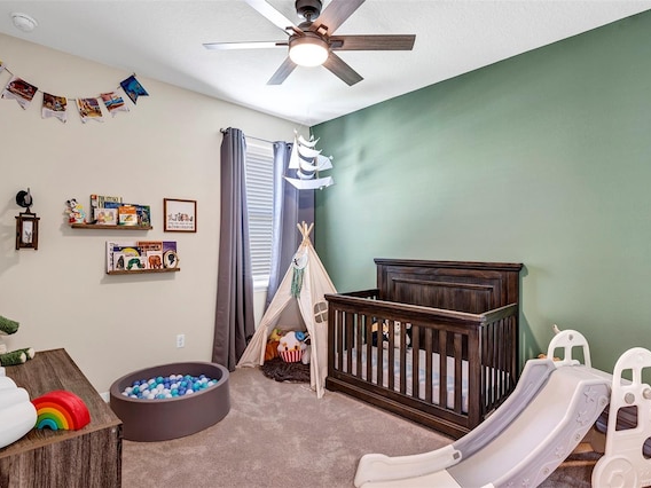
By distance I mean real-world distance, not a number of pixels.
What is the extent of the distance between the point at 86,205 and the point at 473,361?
285 centimetres

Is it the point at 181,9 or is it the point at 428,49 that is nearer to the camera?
the point at 181,9

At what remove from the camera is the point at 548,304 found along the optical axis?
2515 millimetres

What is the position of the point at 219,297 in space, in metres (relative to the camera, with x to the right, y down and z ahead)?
(-0.98, 0.49, 3.37)

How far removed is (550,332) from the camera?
2508mm

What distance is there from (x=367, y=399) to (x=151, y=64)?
298 centimetres

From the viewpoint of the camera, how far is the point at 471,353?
2153 mm

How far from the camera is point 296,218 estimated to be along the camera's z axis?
398cm

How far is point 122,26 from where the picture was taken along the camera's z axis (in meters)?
2.28

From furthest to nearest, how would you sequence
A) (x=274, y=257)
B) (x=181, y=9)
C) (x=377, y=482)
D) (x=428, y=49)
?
1. (x=274, y=257)
2. (x=428, y=49)
3. (x=181, y=9)
4. (x=377, y=482)

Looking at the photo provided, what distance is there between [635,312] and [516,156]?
125cm

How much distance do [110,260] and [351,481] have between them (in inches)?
89.1

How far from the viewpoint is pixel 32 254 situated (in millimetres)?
2464

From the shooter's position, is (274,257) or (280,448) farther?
(274,257)

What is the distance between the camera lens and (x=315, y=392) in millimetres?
2889

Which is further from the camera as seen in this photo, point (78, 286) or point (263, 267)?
point (263, 267)

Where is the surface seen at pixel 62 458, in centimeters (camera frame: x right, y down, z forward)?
(-80, 65, 111)

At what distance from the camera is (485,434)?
190cm

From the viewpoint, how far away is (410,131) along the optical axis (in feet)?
10.8

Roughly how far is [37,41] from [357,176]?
2.70 metres

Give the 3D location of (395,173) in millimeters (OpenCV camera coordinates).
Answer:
(663, -663, 3419)

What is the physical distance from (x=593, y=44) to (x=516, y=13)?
0.61 m

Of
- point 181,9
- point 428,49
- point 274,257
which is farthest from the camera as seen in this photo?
point 274,257
